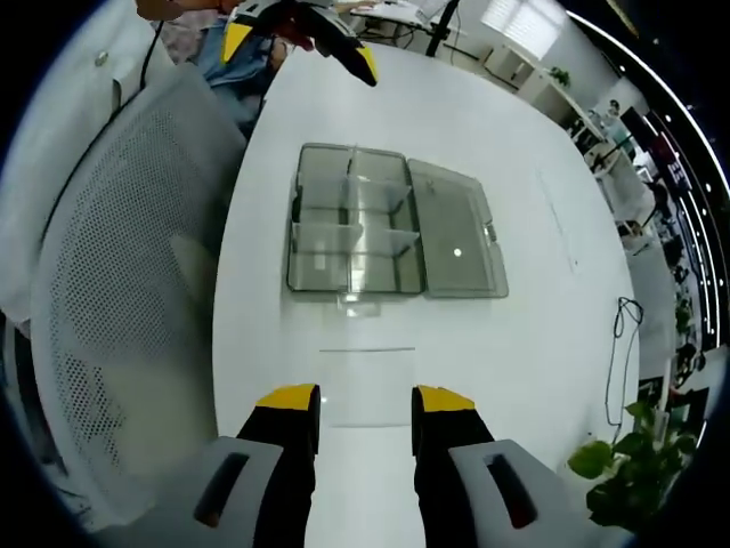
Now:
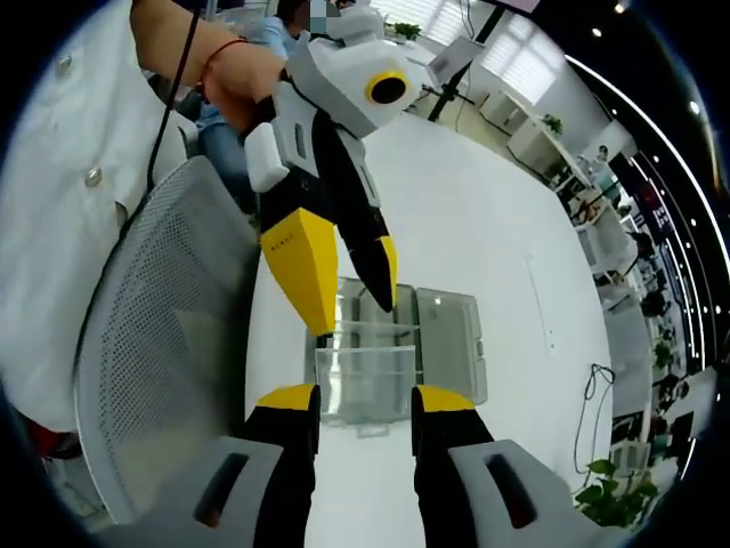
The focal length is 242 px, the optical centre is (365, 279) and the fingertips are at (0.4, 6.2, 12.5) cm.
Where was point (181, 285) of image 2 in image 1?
[162, 172]
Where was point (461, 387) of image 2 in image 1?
[473, 275]
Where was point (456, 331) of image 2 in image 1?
[461, 211]
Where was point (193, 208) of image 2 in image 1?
[178, 102]
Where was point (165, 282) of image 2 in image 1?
[147, 165]
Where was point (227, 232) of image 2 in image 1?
[212, 128]
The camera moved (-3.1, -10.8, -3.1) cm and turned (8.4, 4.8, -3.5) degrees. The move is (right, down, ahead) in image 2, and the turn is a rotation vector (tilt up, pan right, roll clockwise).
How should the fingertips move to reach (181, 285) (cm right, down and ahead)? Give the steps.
Same point in image 1: (162, 172)
Lens distortion: too large to triangulate
Estimated depth ≈ 19.2 cm
Right of the camera ≈ -18.5 cm
Down from the camera ≈ 0.6 cm
From the fingertips = (right, down, depth) - fingertips = (-18.5, 0.6, 19.2) - (0.4, 6.2, 12.5) = (-18.9, -5.6, 6.7) cm
Would the fingertips close on that exact spot? no
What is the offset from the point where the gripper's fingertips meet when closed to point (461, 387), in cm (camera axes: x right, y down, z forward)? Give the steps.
Same point in image 1: (473, 275)
Lens distortion: too large to triangulate
Estimated depth ≈ 28.7 cm
Right of the camera ≈ 13.0 cm
Down from the camera ≈ 14.7 cm
From the fingertips = (right, down, depth) - fingertips = (13.0, 14.7, 28.7) - (0.4, 6.2, 12.5) = (12.6, 8.5, 16.2) cm
Would the fingertips close on that exact spot? no
